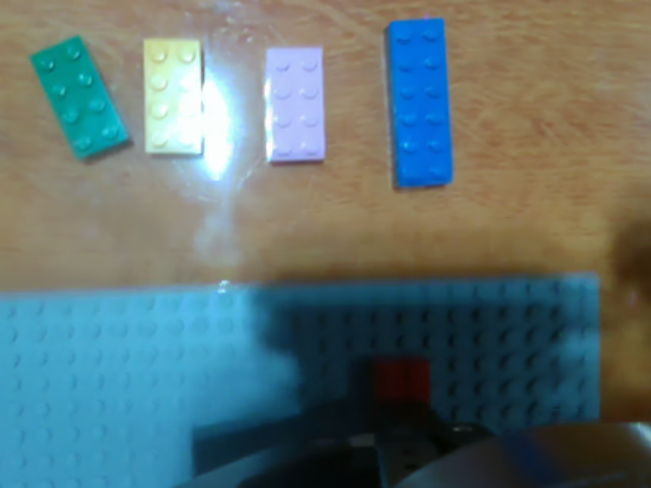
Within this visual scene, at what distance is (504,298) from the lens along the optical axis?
0.225 m

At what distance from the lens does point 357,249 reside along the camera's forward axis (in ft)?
0.726

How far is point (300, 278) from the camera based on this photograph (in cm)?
22.0

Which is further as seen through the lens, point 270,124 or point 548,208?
point 548,208

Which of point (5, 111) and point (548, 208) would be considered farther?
point (548, 208)

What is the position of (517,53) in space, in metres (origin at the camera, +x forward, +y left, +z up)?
(0.225, -0.059, 0.058)

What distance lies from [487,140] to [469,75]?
0.067ft

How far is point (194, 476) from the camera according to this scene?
21.6cm

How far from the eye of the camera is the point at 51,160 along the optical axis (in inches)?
8.24

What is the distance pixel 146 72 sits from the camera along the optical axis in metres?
0.202

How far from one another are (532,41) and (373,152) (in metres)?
0.060

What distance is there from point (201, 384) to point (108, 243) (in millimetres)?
51

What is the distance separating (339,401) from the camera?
22.0cm

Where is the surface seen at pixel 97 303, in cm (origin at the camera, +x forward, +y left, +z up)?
(21.0, 6.8, -1.8)

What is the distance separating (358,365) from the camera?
22.0 cm

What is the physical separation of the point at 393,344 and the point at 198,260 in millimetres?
65

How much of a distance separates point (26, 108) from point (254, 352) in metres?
0.099

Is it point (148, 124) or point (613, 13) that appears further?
point (613, 13)

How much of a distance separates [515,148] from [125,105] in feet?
0.392

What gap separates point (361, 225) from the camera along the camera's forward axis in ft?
0.726

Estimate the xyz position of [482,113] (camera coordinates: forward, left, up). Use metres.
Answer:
(0.224, -0.048, 0.040)
